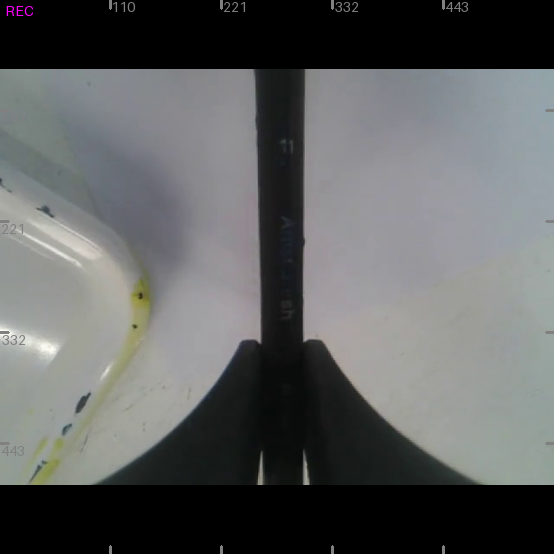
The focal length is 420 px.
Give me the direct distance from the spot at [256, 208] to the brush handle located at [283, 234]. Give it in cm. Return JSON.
{"estimate_cm": 5.8}
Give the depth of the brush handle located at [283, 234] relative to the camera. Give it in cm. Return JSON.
{"estimate_cm": 9.1}
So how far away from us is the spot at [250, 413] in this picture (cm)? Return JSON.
{"estimate_cm": 8.6}
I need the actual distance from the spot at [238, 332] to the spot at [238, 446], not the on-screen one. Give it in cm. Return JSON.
{"estimate_cm": 8.6}
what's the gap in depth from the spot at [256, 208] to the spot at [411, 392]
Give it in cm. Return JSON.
{"estimate_cm": 3.5}
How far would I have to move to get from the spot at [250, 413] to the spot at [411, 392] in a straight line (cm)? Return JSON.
{"estimate_cm": 11.7}
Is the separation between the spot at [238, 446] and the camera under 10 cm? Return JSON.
{"estimate": true}
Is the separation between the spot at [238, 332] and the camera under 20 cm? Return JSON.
{"estimate": true}
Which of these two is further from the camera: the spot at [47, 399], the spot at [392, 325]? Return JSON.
{"estimate": "spot at [392, 325]"}
